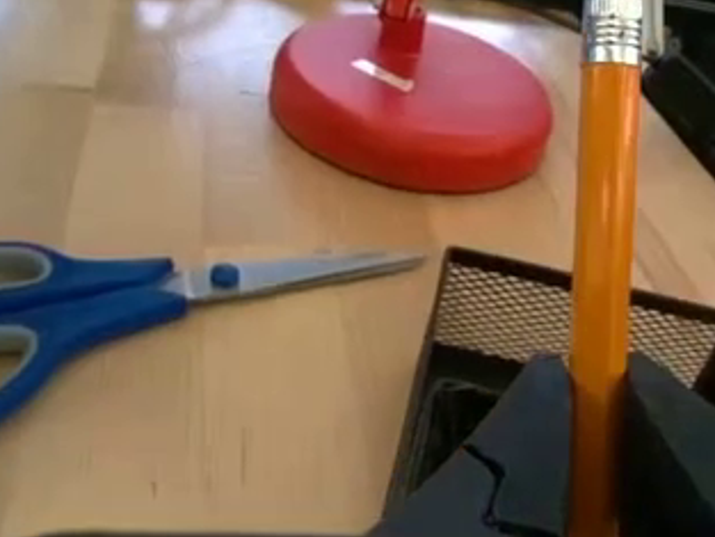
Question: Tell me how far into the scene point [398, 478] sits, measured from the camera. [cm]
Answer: around 21.1 cm

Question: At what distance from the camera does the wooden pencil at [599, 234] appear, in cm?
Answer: around 9.1 cm

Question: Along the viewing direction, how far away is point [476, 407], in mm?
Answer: around 239 mm

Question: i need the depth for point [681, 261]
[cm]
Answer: around 33.7 cm

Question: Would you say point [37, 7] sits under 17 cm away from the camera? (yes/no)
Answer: no

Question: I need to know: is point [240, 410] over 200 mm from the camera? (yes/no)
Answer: yes

